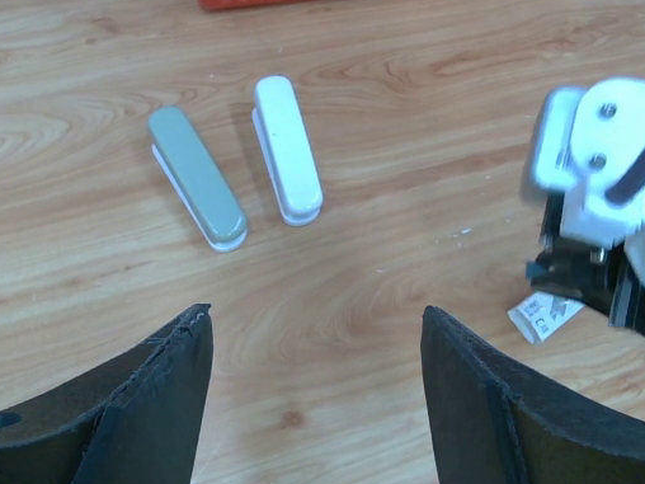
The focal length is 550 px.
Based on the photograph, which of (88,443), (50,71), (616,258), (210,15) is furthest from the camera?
(210,15)

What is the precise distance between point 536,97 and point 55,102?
15.99 inches

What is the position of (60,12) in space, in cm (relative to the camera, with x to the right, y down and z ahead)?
(-21.8, -19.2, 45.6)

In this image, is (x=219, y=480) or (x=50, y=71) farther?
(x=50, y=71)

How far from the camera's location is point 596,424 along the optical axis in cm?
7.5

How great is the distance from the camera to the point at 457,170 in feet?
1.496

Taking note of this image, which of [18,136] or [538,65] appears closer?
[18,136]

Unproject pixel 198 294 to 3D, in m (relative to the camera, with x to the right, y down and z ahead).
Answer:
(-0.089, 0.037, 0.394)

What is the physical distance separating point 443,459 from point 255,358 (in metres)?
0.277

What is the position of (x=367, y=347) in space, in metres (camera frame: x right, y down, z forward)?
(0.033, 0.076, 0.397)

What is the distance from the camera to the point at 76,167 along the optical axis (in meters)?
0.413

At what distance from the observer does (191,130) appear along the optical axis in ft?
1.252

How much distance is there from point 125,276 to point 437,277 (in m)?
0.231

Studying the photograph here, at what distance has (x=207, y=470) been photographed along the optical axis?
14.02 inches

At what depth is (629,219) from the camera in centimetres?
17.4

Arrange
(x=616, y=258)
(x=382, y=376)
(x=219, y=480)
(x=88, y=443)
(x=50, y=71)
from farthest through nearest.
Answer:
(x=50, y=71) → (x=382, y=376) → (x=219, y=480) → (x=616, y=258) → (x=88, y=443)

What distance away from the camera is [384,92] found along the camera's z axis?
47.2cm

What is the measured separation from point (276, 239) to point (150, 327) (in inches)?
4.34

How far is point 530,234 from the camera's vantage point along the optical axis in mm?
445

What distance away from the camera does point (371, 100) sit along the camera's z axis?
46.7 cm

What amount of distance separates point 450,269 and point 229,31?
0.274m

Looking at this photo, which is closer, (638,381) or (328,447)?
(328,447)

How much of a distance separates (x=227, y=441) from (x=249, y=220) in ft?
0.521
